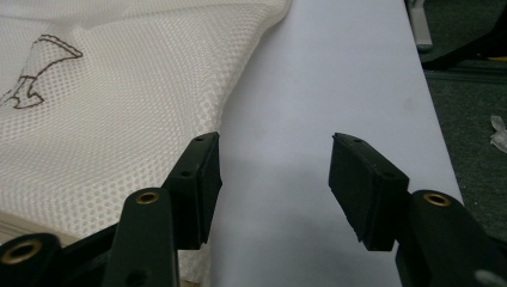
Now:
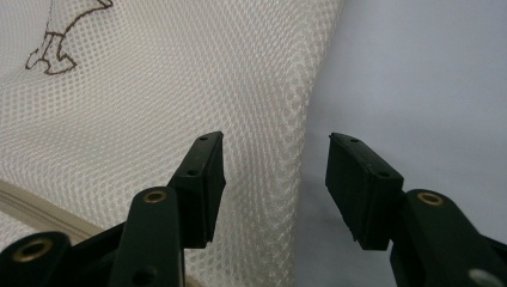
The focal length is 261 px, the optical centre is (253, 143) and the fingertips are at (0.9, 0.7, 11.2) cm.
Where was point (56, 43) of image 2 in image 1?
[28, 84]
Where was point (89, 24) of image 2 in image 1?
[59, 69]
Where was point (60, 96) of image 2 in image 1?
[25, 125]
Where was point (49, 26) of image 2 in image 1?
[24, 71]
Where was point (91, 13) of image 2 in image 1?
[62, 61]
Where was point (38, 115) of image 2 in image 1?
[2, 140]
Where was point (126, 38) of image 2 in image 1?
[91, 80]
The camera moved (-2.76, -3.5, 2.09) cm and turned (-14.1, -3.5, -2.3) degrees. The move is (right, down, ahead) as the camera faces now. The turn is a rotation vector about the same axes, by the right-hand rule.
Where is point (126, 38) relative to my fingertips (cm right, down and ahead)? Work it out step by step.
Same point in image 1: (91, 80)
Lens distortion: small
With the camera's turn undone = (91, 80) rotated by (14.1, 3.5, 2.3) degrees = (102, 3)
Shift in y = 3 − 38 = -35 px
Pixels from centre = 3 − 143 = -140 px
Depth = (focal length × move down − pixels from centre × move ahead) ÷ shift = (261 × (-3.5) − (-140) × 2.09) ÷ (-35) = (-913.5 − (-292.6)) ÷ (-35) = -620.9 ÷ (-35) = 17.7 cm
Right of the camera = (x − centre x) × depth ÷ focal length = (126 − 253) × 17.7 ÷ 261 = -8.6 cm
Down from the camera = (y − centre y) × depth ÷ focal length = (38 − 143) × 17.7 ÷ 261 = -7.1 cm
Offset = (right, down, depth) − fingertips = (-8.6, -7.1, 17.7) − (0.9, 0.7, 11.2) = (-9.5, -7.8, 6.5) cm
Between the fingers? no
